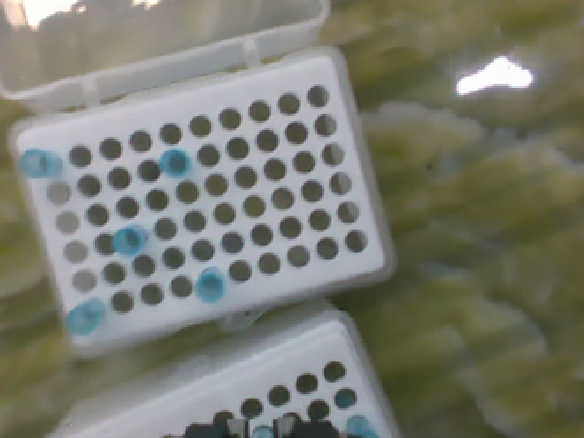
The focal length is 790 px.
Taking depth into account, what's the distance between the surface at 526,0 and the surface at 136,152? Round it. roughly 18 cm
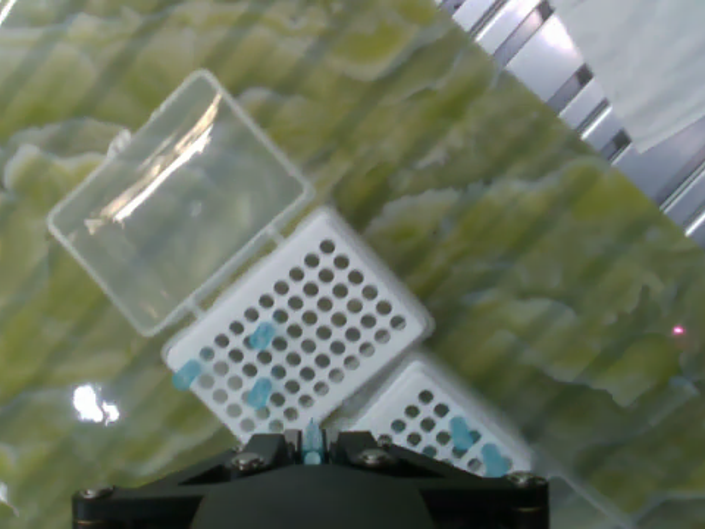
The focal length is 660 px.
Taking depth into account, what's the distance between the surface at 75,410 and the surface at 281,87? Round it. roughly 23 cm
